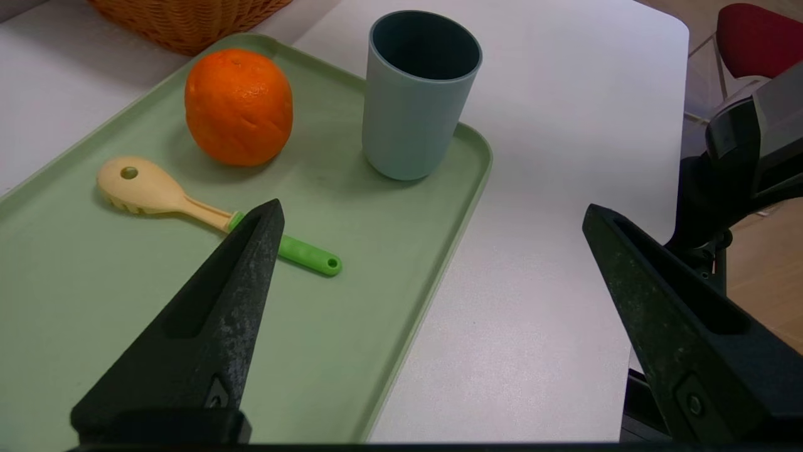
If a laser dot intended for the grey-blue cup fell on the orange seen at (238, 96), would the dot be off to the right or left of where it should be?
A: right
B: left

B: left

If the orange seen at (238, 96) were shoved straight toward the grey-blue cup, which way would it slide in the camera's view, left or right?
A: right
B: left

A: right

